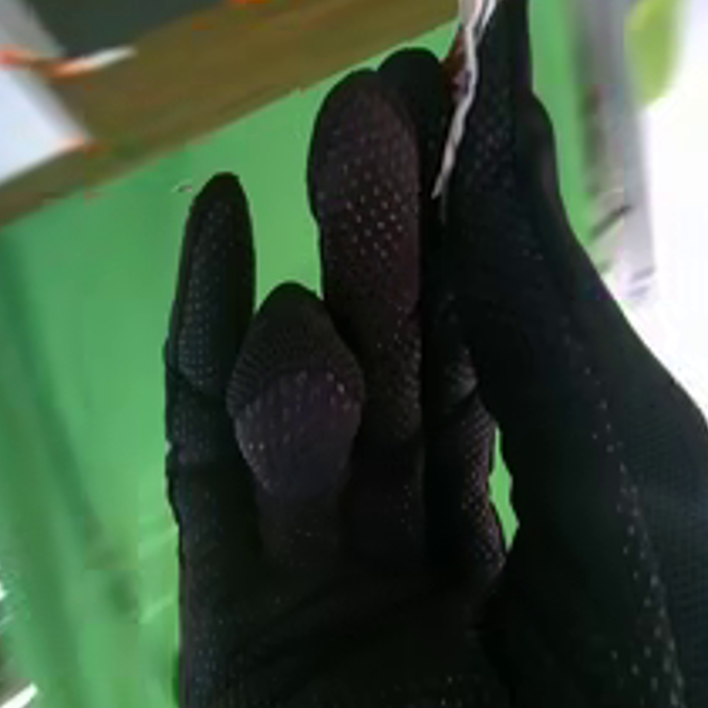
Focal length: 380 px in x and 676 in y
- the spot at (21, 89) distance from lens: 0.22 m
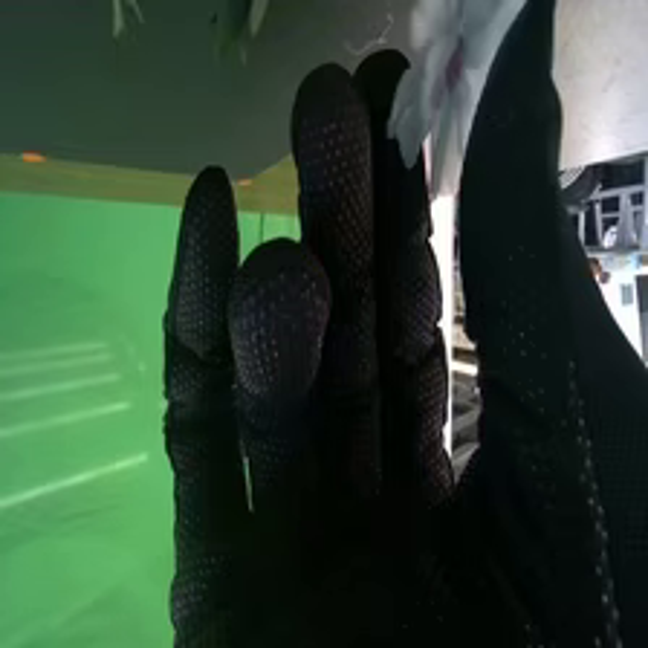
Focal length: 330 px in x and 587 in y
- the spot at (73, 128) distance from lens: 0.20 m
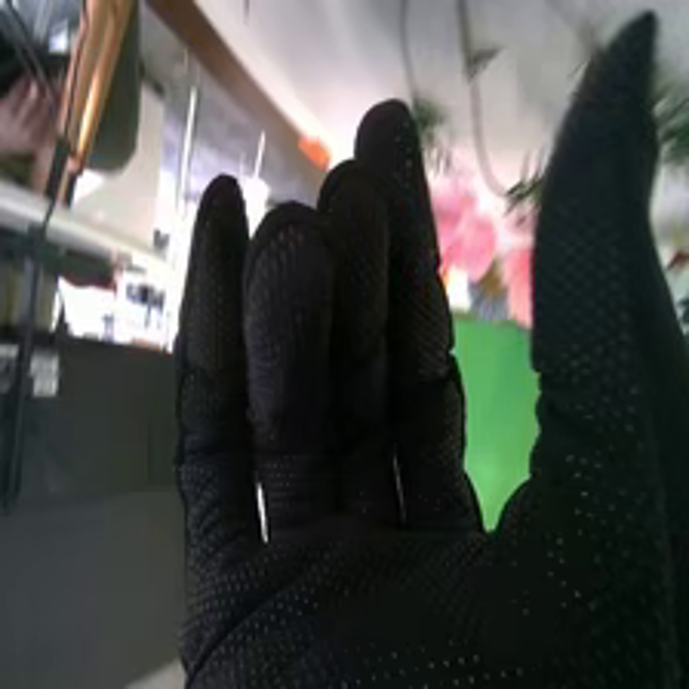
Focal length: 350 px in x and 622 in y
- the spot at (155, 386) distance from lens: 0.67 m
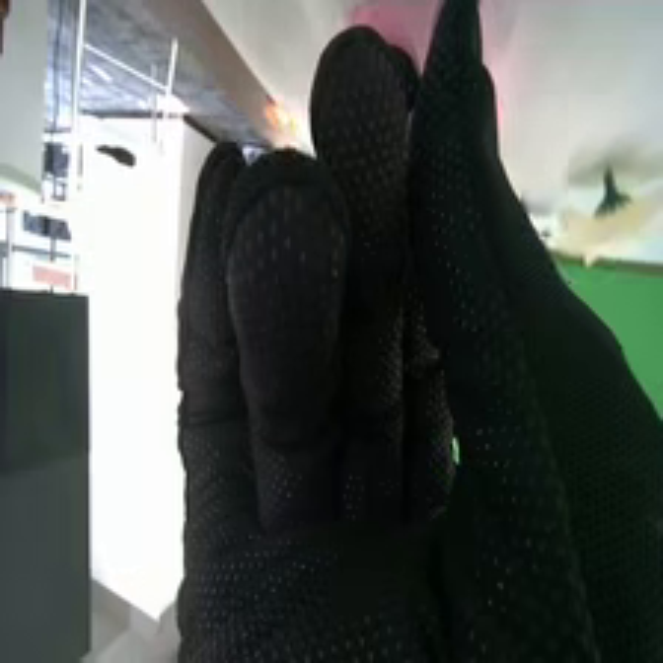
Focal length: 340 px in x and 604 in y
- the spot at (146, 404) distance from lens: 2.71 m
